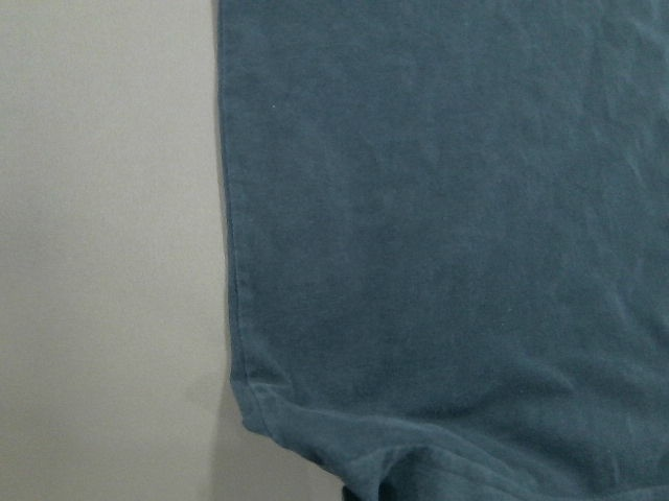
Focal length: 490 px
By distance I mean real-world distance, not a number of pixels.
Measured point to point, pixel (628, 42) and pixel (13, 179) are 304 mm apart.
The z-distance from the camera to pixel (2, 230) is 185 mm.
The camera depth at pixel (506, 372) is 202 mm.
